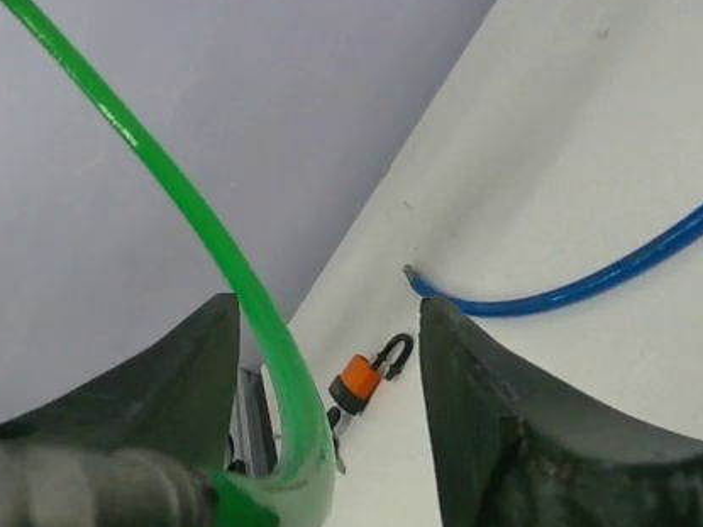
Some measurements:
**Question:** Is pixel (434,407) nearer to the camera than pixel (542,263), or the other way round?
**Answer:** pixel (434,407)

**Question:** Depth check: which is nearer the camera, pixel (102,2) or pixel (502,314)?
**Answer:** pixel (502,314)

**Question:** Please tell me the depth of pixel (634,138) as seen from the camera. Answer in meters.
**Answer:** 0.441

**Question:** Could you check which is nearer to the camera, pixel (146,49) or pixel (693,63)?
**Answer:** pixel (693,63)

